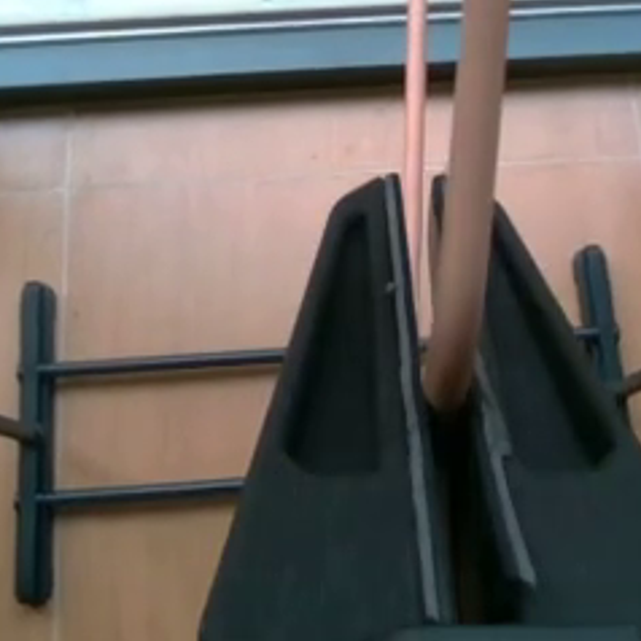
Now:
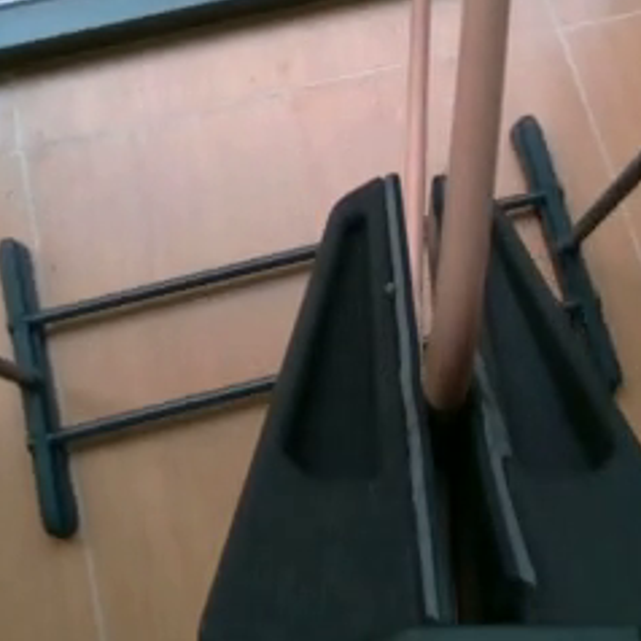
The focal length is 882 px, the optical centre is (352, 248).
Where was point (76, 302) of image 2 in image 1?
[93, 360]
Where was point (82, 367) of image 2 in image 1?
[85, 430]
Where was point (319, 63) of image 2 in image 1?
[387, 150]
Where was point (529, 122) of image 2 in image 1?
[594, 252]
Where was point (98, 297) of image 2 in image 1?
[116, 359]
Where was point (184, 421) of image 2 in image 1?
[180, 505]
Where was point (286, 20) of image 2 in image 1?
[362, 99]
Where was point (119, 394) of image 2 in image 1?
[119, 466]
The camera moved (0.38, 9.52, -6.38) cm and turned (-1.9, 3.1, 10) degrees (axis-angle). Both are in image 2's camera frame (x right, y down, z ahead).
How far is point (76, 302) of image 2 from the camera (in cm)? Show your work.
Same point in image 1: (93, 360)
Lens distortion: small
With the camera's turn undone = (93, 360) rotated by (1.9, -3.1, -10) degrees = (63, 380)
Parallax in y = 380 - 302 = 78 px
Pixels from centre = 380 - 248 = 132 px
Depth = (focal length * move down - pixels from centre * move ahead) / parallax = (882 * 9.52 - 132 * (-6.38)) / 78 = (8396.64 - (-842.16)) / 78 = 9238.8 / 78 = 118.4 cm
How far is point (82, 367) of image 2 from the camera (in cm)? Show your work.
Same point in image 1: (85, 430)
Lens distortion: small
With the camera's turn undone = (85, 430) rotated by (1.9, -3.1, -10) degrees = (68, 451)
Parallax in y = 451 - 367 = 84 px
Pixels from centre = 451 - 248 = 203 px
Depth = (focal length * move down - pixels from centre * move ahead) / parallax = (882 * 9.52 - 203 * (-6.38)) / 84 = (8396.64 - (-1295.14)) / 84 = 9691.78 / 84 = 115.4 cm
